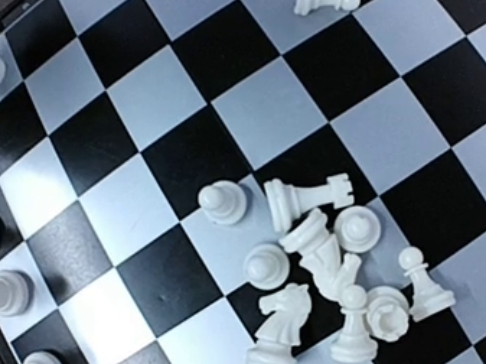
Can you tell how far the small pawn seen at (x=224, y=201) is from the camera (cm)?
17
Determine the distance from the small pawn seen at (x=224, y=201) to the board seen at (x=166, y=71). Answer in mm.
58
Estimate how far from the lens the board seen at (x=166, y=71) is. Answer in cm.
18
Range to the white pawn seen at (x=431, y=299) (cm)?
15
